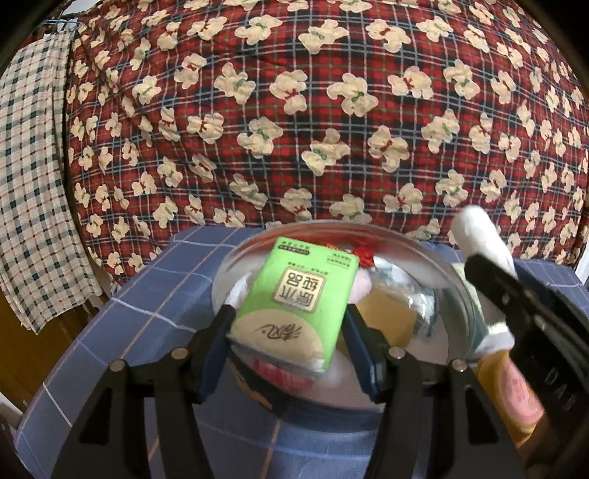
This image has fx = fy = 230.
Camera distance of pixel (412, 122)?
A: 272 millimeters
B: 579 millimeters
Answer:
A
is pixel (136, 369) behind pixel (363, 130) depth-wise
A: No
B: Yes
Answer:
A
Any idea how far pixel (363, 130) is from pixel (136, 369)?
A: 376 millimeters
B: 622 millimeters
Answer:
A
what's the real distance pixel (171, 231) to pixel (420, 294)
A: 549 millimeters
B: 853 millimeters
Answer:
A
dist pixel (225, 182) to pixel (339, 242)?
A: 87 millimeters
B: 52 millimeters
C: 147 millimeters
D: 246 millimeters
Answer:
D
